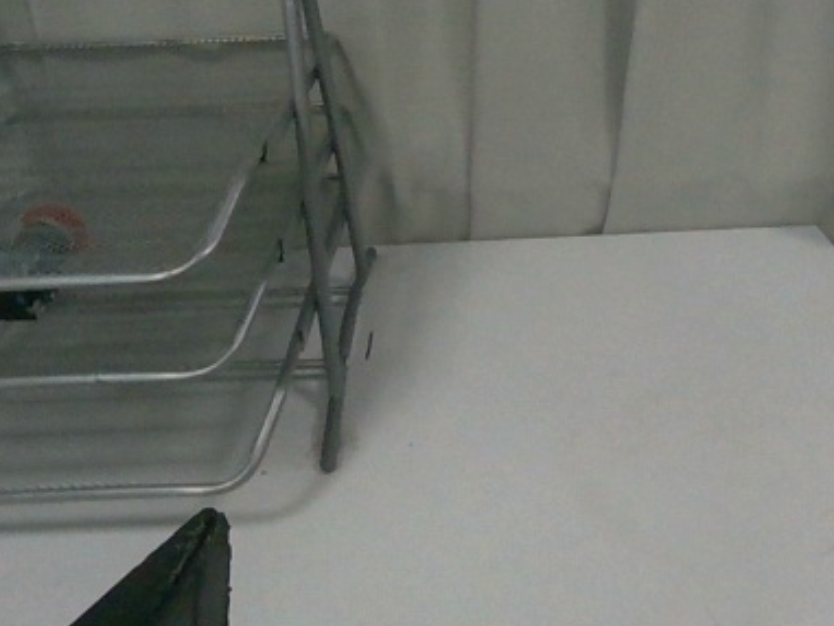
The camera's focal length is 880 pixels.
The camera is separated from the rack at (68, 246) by 45 cm.
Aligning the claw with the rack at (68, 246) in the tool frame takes 22 cm left and 13 cm down.
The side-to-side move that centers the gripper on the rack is 22 cm left.
